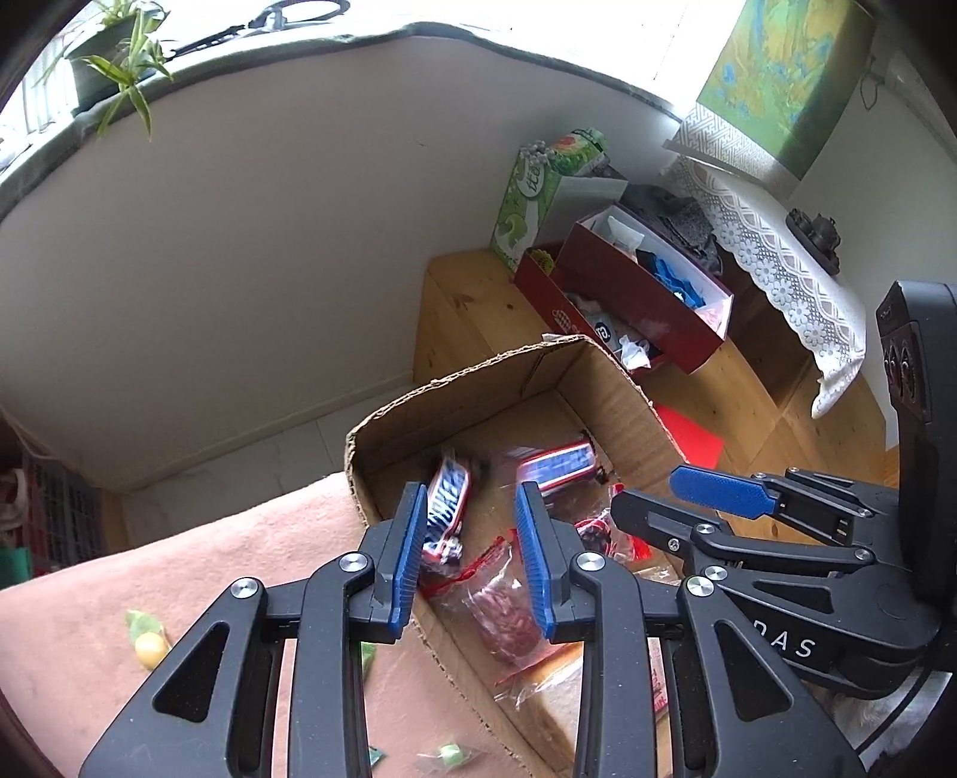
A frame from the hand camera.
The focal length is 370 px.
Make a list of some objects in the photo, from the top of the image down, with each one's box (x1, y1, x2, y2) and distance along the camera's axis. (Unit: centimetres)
1. green and white carton: [491, 128, 628, 271]; 54.6 cm
2. dark red box: [553, 205, 733, 373]; 57.6 cm
3. dark red box: [514, 243, 667, 377]; 64.1 cm
4. brown cardboard box: [346, 336, 682, 778]; 27.0 cm
5. red plastic snack packet: [575, 517, 613, 557]; 19.7 cm
6. red plastic snack packet: [422, 537, 554, 670]; 16.9 cm
7. packaged bread: [513, 639, 668, 764]; 14.0 cm

